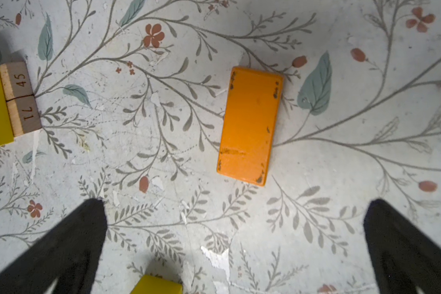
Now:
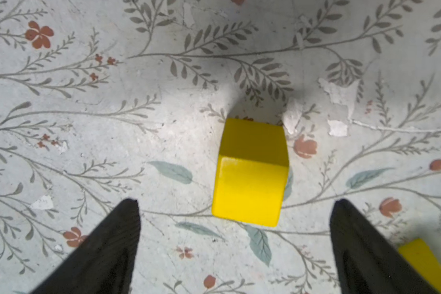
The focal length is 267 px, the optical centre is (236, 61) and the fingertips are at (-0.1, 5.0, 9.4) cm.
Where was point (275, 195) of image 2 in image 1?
out of view
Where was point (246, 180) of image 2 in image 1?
out of view
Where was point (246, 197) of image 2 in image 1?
out of view
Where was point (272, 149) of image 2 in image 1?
out of view
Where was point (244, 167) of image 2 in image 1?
out of view
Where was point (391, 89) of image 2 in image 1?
[252, 257]
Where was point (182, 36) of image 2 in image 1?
[113, 212]
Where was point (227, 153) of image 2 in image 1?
out of view
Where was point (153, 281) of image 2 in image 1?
out of view
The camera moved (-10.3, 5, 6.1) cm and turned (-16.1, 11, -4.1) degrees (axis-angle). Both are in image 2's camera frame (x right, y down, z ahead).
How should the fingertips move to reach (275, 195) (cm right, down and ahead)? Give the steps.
Same point in image 1: out of view, so can't triangulate
Estimated depth ≈ 11.1 cm
Right of the camera ≈ 1.7 cm
Down from the camera ≈ 5.2 cm
From the fingertips = (right, down, depth) - fingertips = (1.7, 5.2, 11.1) - (-0.1, 5.0, 9.4) = (1.8, 0.2, 1.7) cm
If I closed now, would that point be between the fingertips? maybe
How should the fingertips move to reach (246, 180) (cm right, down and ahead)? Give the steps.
Same point in image 1: out of view, so can't triangulate
Estimated depth ≈ 11.1 cm
Right of the camera ≈ 0.5 cm
Down from the camera ≈ 4.6 cm
From the fingertips = (right, down, depth) - fingertips = (0.5, 4.6, 11.1) - (-0.1, 5.0, 9.4) = (0.6, -0.4, 1.7) cm
If I closed now, would that point be between the fingertips? no
